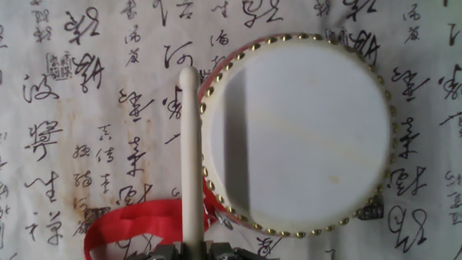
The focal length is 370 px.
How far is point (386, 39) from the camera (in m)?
0.40
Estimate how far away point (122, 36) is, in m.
0.41
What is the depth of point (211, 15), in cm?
40.6
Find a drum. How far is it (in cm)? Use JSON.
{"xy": [299, 128], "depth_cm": 29.5}
